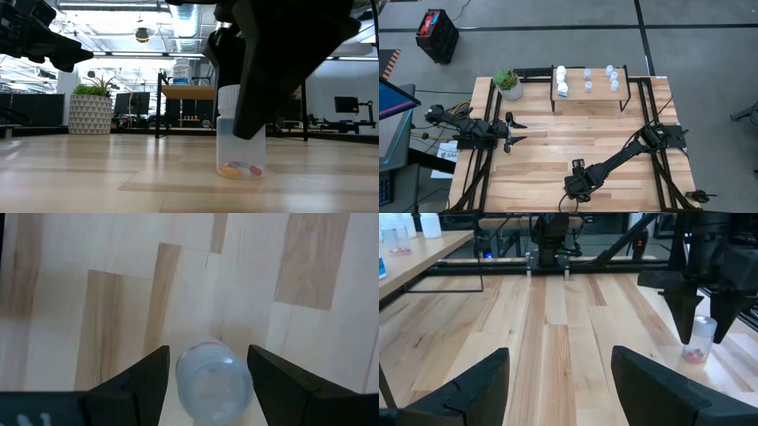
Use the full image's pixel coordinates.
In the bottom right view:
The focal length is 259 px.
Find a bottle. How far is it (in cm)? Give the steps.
Location: (699, 339)
Edges: (690, 362), (709, 317)
Size in pixels = √((709 - 690)² + (362 - 317)²) = 49 px
Physical size ≈ 7.0 cm
Distance = focal length · physical size / size in pixels = 259 · 7.0 / 49 = 37.0 cm
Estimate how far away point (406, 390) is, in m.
0.342
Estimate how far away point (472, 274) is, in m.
0.773
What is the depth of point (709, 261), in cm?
31.7
